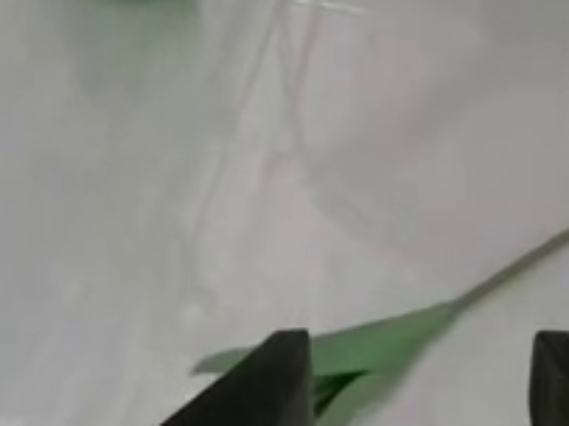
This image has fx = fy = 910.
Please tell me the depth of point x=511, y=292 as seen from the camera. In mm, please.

358

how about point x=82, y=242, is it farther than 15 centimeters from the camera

yes

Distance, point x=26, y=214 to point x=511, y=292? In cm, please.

19.5

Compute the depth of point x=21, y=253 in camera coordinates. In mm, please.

351

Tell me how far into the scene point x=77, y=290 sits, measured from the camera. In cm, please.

34.2

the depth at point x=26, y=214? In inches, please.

14.4

